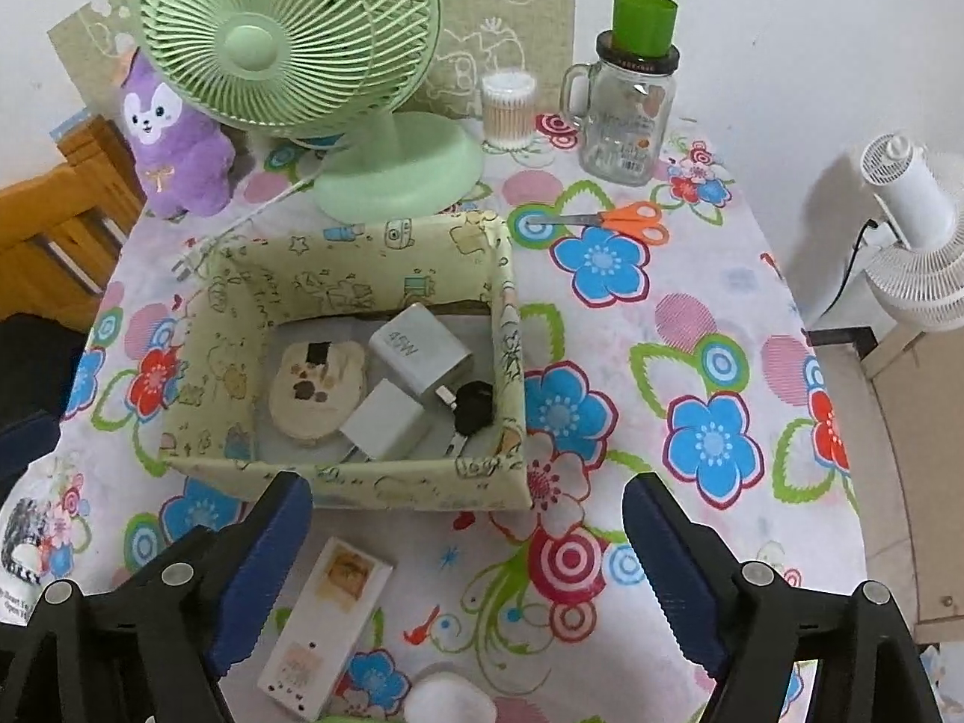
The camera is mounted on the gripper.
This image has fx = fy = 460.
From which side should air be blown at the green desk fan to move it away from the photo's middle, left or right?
right
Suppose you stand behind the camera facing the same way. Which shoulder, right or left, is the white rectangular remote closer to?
left
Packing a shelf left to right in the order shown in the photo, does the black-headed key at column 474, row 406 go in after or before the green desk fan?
after
